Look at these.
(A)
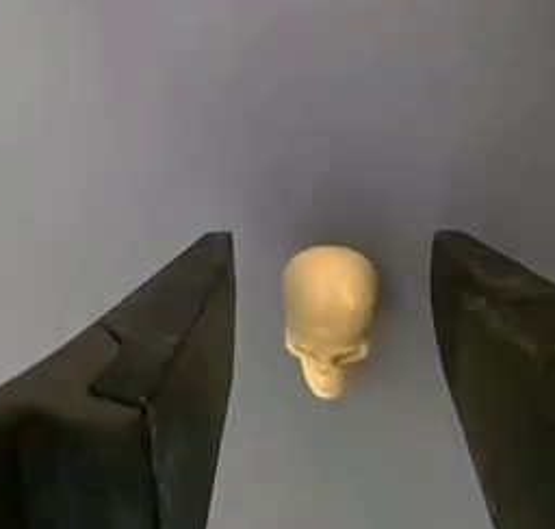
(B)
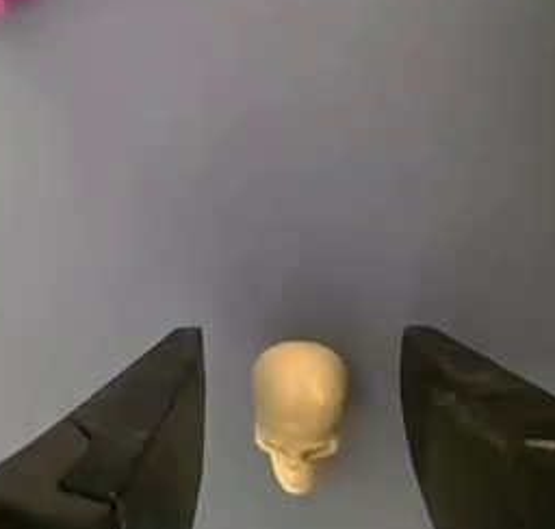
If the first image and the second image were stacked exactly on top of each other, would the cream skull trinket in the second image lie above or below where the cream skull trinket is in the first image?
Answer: below
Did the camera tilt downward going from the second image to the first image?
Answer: yes
